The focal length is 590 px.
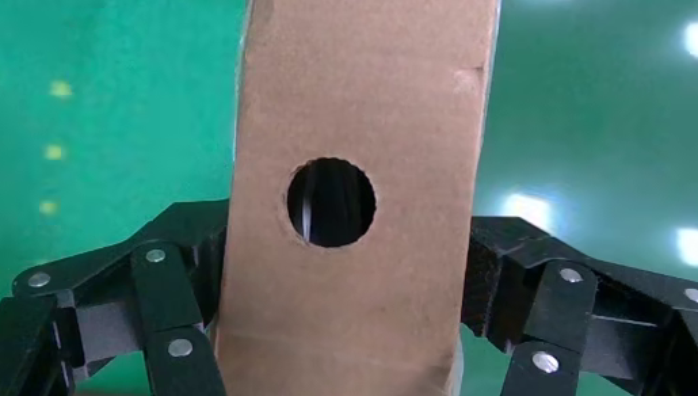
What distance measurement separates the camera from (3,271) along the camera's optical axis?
46.8 cm

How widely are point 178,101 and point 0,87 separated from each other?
15.3 cm

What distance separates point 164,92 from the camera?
1.762 ft

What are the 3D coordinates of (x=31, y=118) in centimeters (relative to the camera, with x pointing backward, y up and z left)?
(-48.2, 6.8, 27.3)

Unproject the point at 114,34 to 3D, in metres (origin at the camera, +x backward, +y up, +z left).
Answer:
(-0.518, 0.150, 0.216)

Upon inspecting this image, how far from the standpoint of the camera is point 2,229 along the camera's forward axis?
1.539 ft

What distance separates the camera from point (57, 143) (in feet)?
1.608

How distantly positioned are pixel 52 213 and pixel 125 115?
0.351 ft

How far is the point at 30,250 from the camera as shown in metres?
0.477

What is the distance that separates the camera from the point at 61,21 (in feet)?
1.632

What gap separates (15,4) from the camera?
482mm

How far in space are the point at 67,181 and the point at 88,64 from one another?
10.7 cm

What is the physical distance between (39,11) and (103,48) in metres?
0.062

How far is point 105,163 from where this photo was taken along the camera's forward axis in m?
0.507

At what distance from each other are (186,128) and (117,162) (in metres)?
0.072

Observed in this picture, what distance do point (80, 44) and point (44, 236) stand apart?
6.84 inches

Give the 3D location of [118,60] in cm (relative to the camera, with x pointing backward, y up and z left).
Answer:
(-51.9, 12.6, 21.1)

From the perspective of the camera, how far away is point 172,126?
1.769 ft
